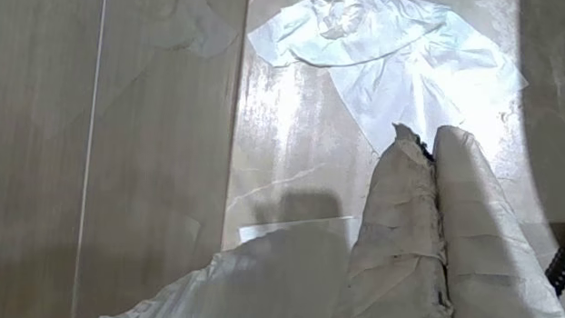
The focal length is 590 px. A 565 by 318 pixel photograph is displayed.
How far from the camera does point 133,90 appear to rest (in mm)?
401

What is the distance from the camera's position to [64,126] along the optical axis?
1.072 feet

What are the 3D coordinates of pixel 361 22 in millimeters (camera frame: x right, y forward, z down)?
(80, 587, -135)

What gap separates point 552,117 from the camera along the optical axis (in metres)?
0.560

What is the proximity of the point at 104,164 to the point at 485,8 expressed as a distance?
0.397 meters

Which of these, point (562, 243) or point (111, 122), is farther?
point (562, 243)

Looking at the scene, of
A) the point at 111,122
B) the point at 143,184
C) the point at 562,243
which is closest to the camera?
the point at 111,122

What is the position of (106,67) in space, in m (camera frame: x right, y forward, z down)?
(-0.100, 0.364, -0.052)

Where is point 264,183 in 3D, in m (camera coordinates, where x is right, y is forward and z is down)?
(-0.016, 0.614, 0.027)

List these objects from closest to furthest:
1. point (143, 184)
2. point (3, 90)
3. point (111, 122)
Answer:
point (3, 90), point (111, 122), point (143, 184)

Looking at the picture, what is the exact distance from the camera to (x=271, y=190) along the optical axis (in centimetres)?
61.4

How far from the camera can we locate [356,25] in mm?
589

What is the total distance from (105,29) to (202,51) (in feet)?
0.532

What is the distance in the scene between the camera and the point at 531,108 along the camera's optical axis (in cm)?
56.3

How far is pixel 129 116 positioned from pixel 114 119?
19 millimetres

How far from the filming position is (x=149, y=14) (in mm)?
408

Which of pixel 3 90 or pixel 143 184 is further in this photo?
pixel 143 184

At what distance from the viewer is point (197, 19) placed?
496mm

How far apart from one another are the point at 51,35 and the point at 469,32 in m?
0.405

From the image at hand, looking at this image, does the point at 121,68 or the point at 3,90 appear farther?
the point at 121,68

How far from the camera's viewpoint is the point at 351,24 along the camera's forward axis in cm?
59.0

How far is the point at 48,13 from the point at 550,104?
18.04 inches

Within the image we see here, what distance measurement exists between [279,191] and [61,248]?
29.7 cm
